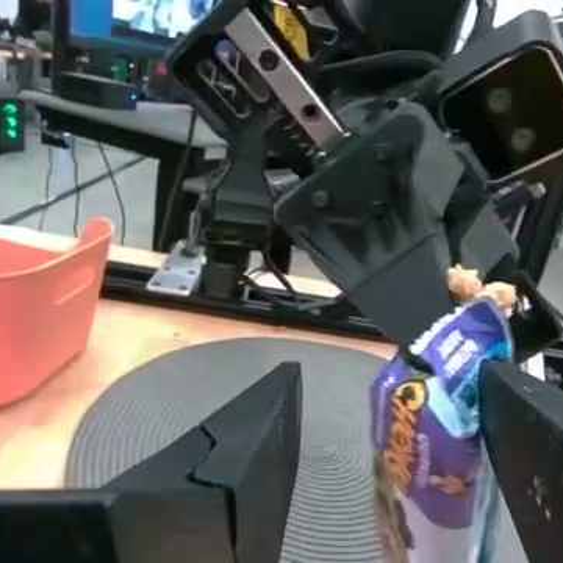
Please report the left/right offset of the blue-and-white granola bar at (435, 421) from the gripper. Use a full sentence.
Seen from the wrist camera, the blue-and-white granola bar at (435, 421) is offset from the fingertips by 0.5 in to the right.
